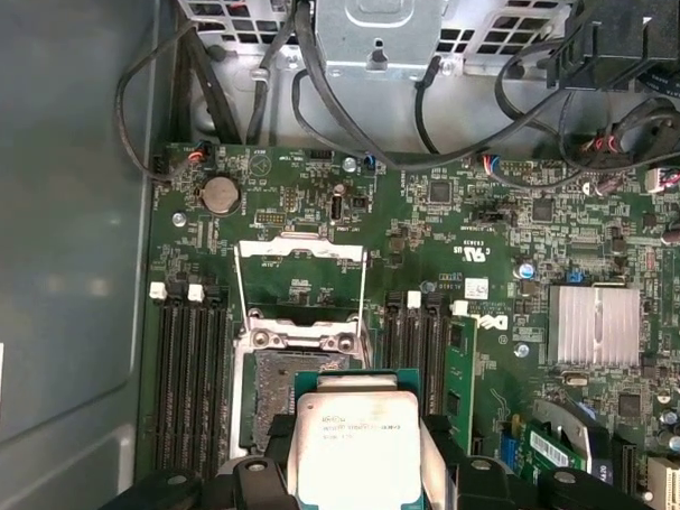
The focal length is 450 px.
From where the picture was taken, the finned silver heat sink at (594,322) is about 23.6 cm away.
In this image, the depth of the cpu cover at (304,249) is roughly 24.7 cm.
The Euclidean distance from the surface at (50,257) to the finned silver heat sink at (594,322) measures 25.9 cm.
